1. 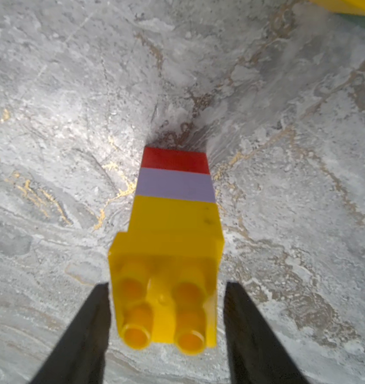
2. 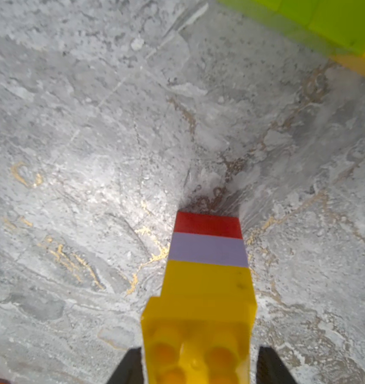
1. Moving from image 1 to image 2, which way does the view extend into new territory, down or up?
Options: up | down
up
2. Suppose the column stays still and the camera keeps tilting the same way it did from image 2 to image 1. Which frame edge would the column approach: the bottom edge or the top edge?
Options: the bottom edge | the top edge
the top edge
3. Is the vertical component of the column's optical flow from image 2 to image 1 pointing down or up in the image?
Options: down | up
up
